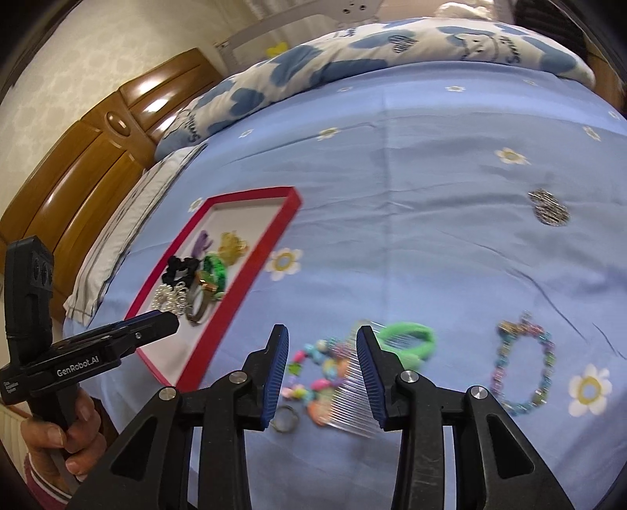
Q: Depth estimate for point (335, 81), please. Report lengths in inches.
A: Around 25 in.
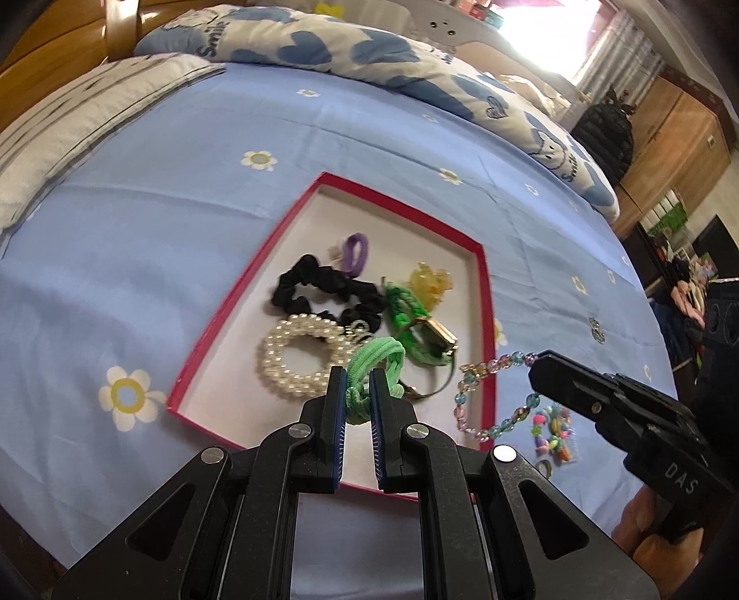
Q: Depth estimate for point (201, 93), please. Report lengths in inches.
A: Around 15 in.
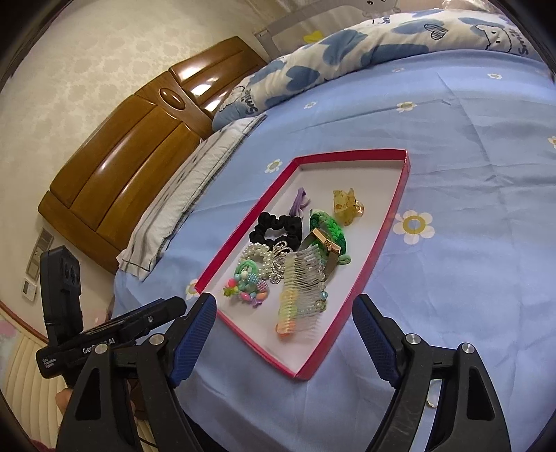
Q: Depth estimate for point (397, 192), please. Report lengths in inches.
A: Around 8 in.
